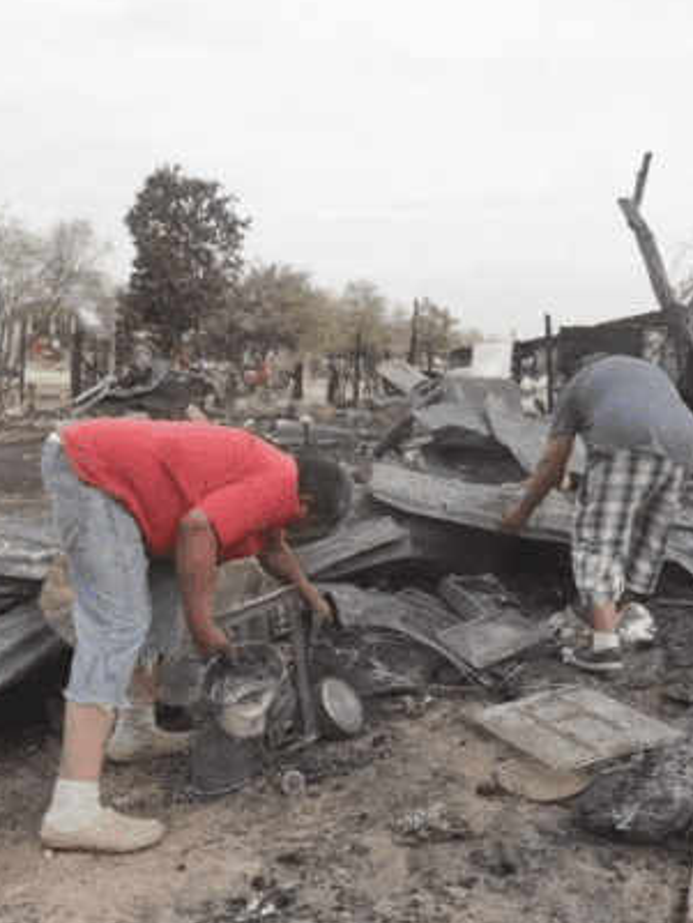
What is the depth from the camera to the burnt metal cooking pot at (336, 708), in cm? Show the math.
Opposite edges: (337, 677), (337, 740)
Real size parallel to the image plane ≈ 23.7 cm
Size in the image = 740 − 677 = 63 px
Focal length ≈ 890 px
Distance from the camera = focal length × real size / size in the image = 890 × 23.7 / 63 = 334.8 cm
